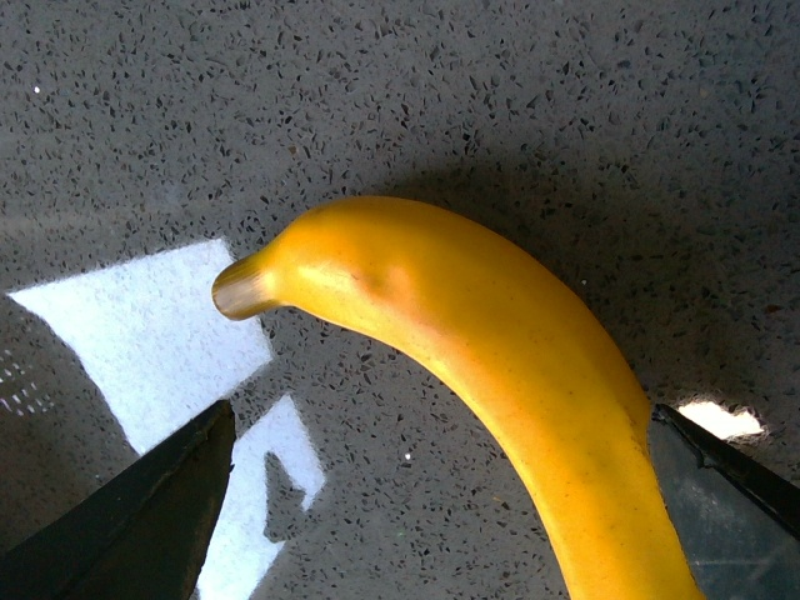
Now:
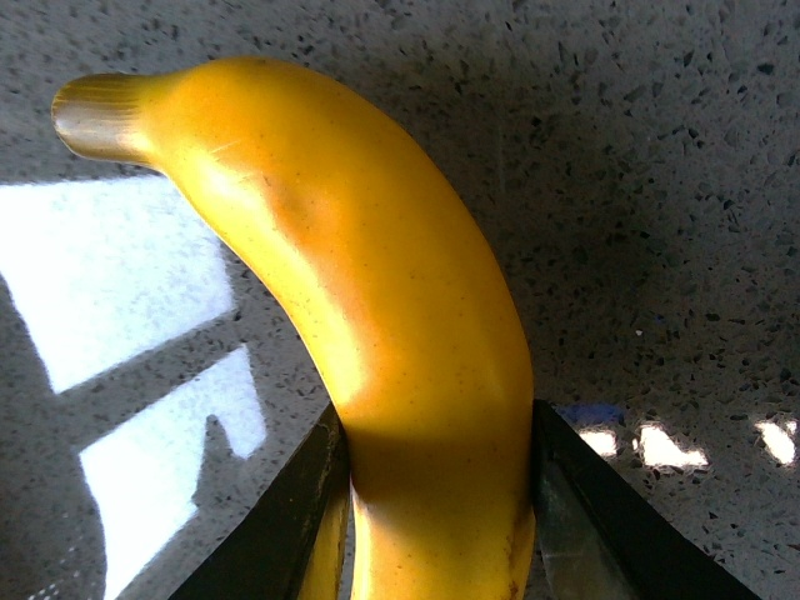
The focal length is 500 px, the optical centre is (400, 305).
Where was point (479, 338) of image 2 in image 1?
moved
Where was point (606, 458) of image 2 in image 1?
on the gripper
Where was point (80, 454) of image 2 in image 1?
hidden
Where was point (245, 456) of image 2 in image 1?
[303, 486]
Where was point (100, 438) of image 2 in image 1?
hidden
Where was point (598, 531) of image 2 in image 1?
on the gripper
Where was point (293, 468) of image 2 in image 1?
on the gripper
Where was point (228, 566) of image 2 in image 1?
on the gripper
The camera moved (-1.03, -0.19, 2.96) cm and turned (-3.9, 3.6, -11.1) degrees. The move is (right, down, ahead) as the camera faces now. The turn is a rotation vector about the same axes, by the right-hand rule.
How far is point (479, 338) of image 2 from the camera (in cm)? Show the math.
In image 1: it moved, so can't triangulate
Depth: about 8.1 cm
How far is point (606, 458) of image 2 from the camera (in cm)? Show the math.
In image 1: it moves with the camera, so can't triangulate
Depth: about 7.9 cm
